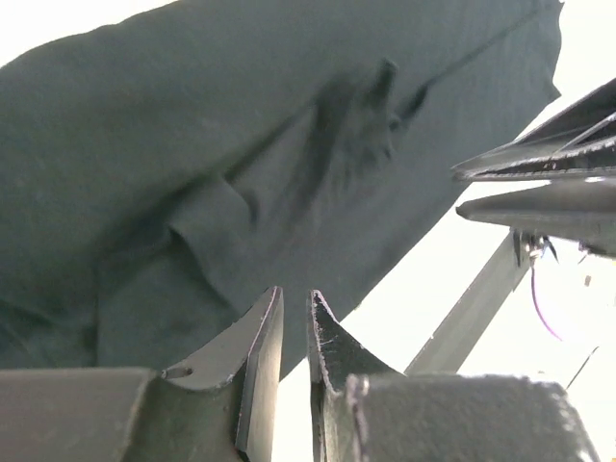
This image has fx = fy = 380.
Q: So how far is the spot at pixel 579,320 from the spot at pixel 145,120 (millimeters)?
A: 908 mm
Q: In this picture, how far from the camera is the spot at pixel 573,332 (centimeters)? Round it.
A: 78 cm
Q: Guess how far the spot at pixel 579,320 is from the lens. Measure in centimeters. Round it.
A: 78 cm
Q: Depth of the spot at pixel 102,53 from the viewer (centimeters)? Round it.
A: 15 cm
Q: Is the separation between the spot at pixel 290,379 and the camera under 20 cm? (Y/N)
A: N
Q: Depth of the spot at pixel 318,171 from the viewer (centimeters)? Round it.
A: 24 cm
